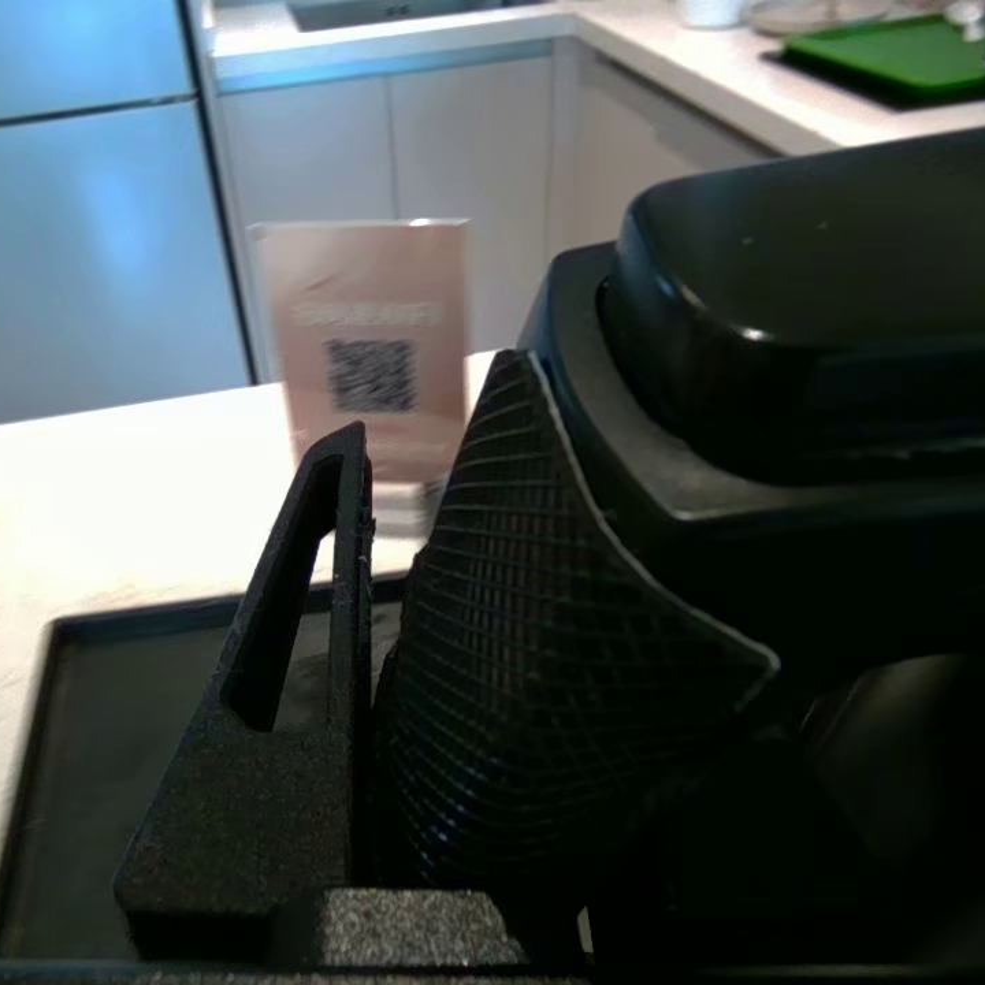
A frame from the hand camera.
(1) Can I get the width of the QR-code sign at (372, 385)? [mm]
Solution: 44 millimetres
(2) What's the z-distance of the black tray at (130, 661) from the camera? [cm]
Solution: 42.1 centimetres
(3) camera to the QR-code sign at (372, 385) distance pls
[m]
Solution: 0.464 metres
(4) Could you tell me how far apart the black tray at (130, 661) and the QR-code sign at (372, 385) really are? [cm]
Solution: 18.4 centimetres
